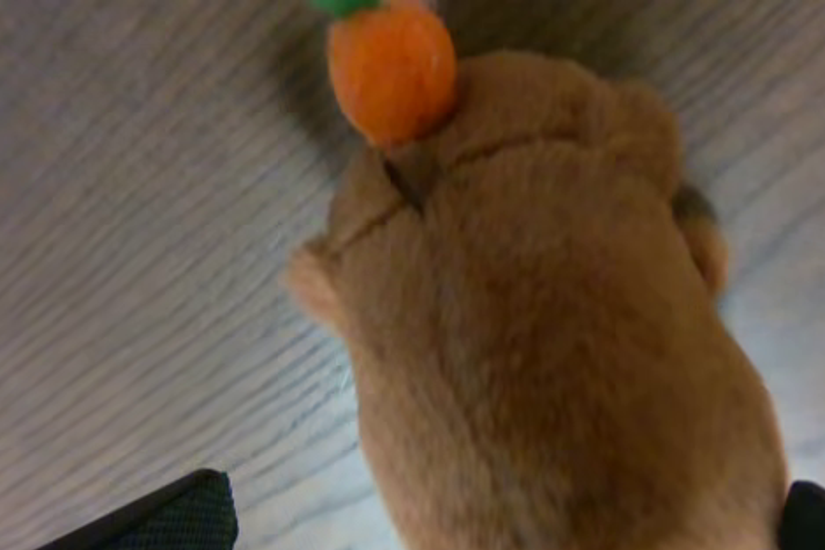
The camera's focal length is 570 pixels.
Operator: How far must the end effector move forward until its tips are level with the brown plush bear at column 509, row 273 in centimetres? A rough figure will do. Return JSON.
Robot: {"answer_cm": 1}
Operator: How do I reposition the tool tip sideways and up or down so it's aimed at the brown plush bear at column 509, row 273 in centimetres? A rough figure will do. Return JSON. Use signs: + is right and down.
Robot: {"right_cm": 0, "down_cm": -4}
